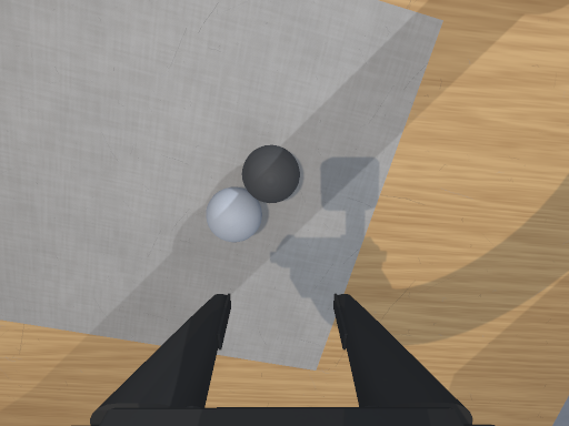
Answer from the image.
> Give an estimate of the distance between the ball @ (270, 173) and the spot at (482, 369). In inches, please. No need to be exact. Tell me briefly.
The real-world distance between the ball @ (270, 173) and the spot at (482, 369) is approximately 13 inches.
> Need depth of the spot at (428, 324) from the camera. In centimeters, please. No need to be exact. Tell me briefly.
From where the picture was taken, the spot at (428, 324) is about 31 centimeters away.
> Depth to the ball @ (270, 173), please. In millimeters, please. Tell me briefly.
The ball @ (270, 173) lies at roughly 208 millimeters from the camera.
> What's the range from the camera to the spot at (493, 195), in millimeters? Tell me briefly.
The spot at (493, 195) is at a depth of 266 millimeters.
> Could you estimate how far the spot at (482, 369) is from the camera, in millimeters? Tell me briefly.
From the lens, the spot at (482, 369) is about 336 millimeters away.
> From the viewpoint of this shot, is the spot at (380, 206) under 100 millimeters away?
no
